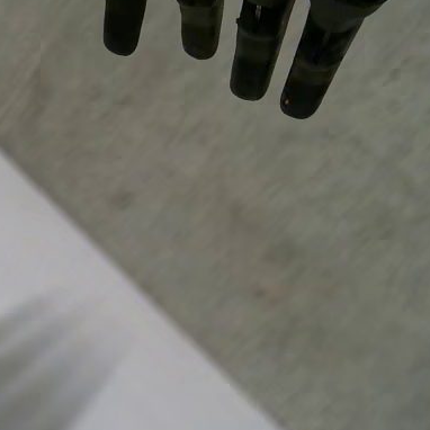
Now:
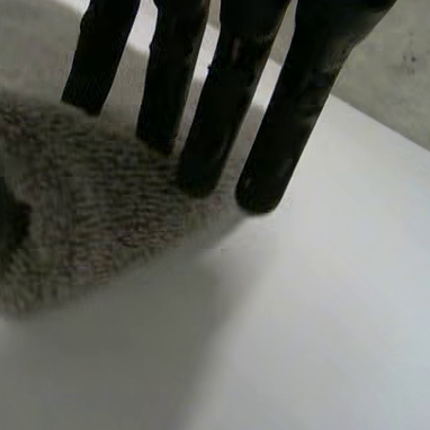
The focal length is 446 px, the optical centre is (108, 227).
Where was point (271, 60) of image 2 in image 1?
[10, 162]
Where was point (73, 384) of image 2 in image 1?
out of view
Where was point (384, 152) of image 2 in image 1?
[64, 289]
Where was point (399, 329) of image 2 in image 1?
out of view
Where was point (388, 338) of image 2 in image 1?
out of view
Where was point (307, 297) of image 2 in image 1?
out of view
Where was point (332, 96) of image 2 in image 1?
[58, 211]
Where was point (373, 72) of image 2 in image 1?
[94, 197]
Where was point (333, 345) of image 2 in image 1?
out of view
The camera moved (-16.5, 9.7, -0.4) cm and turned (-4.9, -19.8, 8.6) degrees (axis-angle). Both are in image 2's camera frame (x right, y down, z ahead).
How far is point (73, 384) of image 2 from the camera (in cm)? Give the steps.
Same point in image 1: out of view, so can't triangulate
Depth ≈ 13.0 cm
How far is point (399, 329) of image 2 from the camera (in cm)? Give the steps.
Same point in image 1: out of view, so can't triangulate
Depth ≈ 20.6 cm
